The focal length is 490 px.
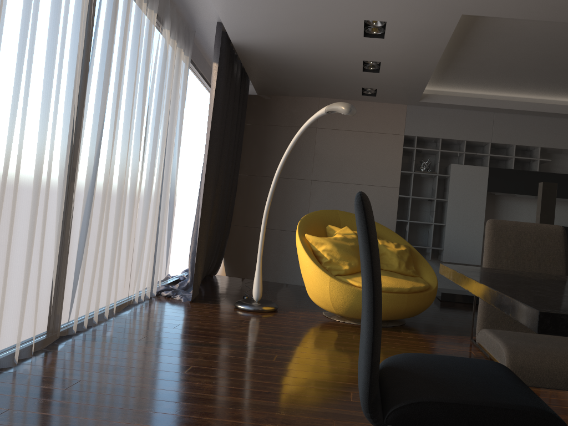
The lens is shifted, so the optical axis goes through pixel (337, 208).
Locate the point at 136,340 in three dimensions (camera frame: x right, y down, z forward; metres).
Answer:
(-1.29, 0.85, 3.14)

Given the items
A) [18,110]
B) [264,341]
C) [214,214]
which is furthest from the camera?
[214,214]

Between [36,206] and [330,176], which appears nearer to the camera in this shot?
[36,206]

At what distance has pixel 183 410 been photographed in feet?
6.98

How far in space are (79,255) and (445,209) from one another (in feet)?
15.2

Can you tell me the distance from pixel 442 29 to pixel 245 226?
399 centimetres

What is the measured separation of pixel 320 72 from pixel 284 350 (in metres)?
3.26

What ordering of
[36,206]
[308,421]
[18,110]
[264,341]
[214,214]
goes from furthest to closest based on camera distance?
[214,214]
[264,341]
[36,206]
[18,110]
[308,421]

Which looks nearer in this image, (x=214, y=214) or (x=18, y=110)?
(x=18, y=110)

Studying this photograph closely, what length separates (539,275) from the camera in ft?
5.63

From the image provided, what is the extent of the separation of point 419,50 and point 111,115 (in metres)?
2.67

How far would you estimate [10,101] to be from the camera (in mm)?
2202

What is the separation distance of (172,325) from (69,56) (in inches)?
77.0

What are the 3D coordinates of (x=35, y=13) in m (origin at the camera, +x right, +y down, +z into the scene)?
(-1.45, -0.94, 2.35)

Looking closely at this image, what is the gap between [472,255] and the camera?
632cm

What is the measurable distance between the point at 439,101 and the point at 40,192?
188 inches

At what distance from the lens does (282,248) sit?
6480 mm

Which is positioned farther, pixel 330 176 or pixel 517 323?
pixel 330 176

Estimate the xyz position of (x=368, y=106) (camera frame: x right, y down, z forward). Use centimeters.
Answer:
(41, -134, 644)

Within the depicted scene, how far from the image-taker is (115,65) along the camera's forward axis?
10.9 ft

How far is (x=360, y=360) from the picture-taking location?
4.13ft

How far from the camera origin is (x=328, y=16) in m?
3.88

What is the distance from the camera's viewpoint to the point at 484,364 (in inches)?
58.7
